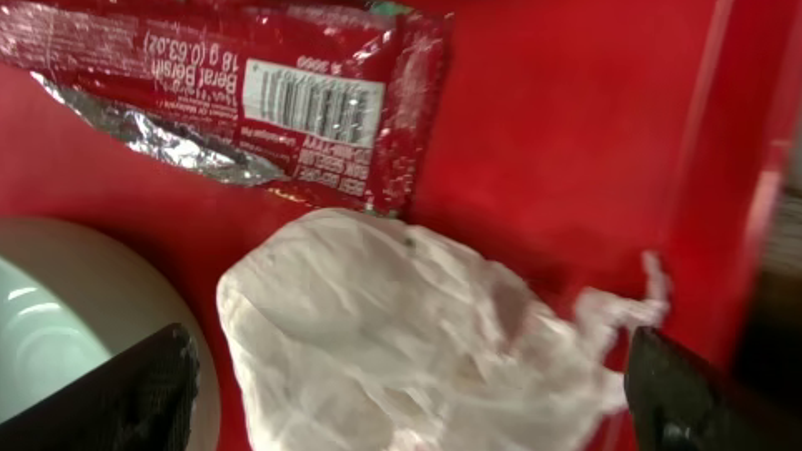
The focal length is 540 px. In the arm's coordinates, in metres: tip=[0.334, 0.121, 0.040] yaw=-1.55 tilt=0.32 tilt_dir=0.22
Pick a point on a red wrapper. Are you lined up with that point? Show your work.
Red wrapper: at (185, 74)
Spot straight below the gripper: (414, 324)
Offset right in the image: about -0.056 m
Offset up in the image: about 0.049 m
Image right, in the arm's axes = (cos(yaw), sin(yaw)) = (cos(-1.55), sin(-1.55)) = (0.021, -1.000)
Image up, in the arm's axes = (-sin(yaw), cos(yaw)) = (1.000, 0.021)
Move = offset right * image right + offset up * image up = -0.056 * (0.021, -1.000) + 0.049 * (1.000, 0.021) = (0.048, 0.057) m
Goal = tip + move = (0.334, 0.121) + (0.048, 0.057) = (0.382, 0.178) m
Distance to move = sqrt(0.048^2 + 0.057^2) = 0.075 m
Lined up (within 0.02 m)? 0.075 >= 0.02, so no
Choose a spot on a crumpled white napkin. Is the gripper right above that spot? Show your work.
Crumpled white napkin: at (385, 322)
Spot straight below the gripper: (414, 324)
Offset right in the image: about -0.006 m
Offset up in the image: about 0.001 m
Image right, in the arm's axes = (cos(yaw), sin(yaw)) = (cos(-1.55), sin(-1.55)) = (0.021, -1.000)
Image up, in the arm's axes = (-sin(yaw), cos(yaw)) = (1.000, 0.021)
Move = offset right * image right + offset up * image up = -0.006 * (0.021, -1.000) + 0.001 * (1.000, 0.021) = (0.001, 0.006) m
Goal = tip + move = (0.334, 0.121) + (0.001, 0.006) = (0.335, 0.127) m
Distance to move = sqrt(0.001^2 + 0.006^2) = 0.006 m
Lined up (within 0.02 m)? 0.006 < 0.02, so yes
